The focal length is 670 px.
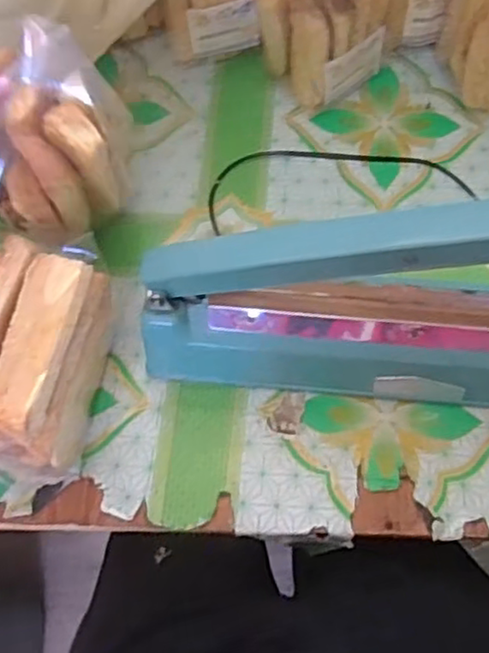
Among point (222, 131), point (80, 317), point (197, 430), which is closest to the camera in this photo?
point (80, 317)

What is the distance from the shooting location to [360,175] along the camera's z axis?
61.5 centimetres

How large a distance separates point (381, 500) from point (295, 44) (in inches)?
15.58

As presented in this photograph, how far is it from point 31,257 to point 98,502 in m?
0.19

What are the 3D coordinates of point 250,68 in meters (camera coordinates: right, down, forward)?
(0.008, -0.265, 0.665)

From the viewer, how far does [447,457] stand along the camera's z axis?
0.51m

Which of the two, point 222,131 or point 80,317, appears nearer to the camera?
point 80,317

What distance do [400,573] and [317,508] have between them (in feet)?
0.35

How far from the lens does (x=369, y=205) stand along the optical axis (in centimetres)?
60.4

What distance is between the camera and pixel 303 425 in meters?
0.53

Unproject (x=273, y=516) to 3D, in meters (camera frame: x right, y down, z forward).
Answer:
(0.024, 0.138, 0.506)

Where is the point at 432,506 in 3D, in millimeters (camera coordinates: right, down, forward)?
(141, 132, 493)

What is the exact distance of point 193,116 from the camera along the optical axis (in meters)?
0.66

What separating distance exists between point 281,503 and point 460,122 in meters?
0.40

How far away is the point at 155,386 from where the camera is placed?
1.815ft

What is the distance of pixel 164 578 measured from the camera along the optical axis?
0.56 m

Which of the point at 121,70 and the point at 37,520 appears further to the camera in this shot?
the point at 121,70

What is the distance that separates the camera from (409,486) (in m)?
0.50

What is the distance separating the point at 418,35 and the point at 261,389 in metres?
0.38

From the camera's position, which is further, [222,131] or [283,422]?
[222,131]

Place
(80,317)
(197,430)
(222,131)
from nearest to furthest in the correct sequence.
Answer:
(80,317), (197,430), (222,131)

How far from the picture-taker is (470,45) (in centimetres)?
55.9
